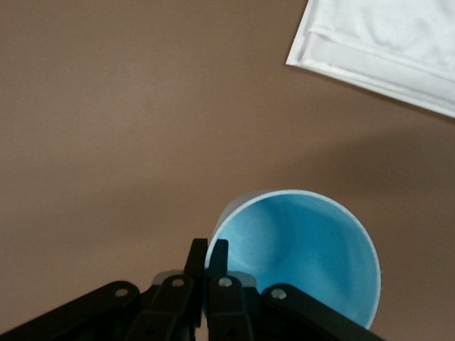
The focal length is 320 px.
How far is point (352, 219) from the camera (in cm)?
15.1
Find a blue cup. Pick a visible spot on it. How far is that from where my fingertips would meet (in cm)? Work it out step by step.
Where the fingertips would meet: at (209, 266), depth: about 16.4 cm
Blue cup: at (294, 237), depth: about 20.9 cm
Forward = object depth - fingertip depth = 20.9 - 16.4 = 4.5 cm
Right of the fingertips: about 5.3 cm
Down from the fingertips: about -0.2 cm
Straight-line distance = sqrt(forward^2 + right^2 + down^2) = sqrt(4.5^2 + 5.3^2 + (-0.2)^2) = 7.0 cm
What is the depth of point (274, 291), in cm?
11.1
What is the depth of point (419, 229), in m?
0.41
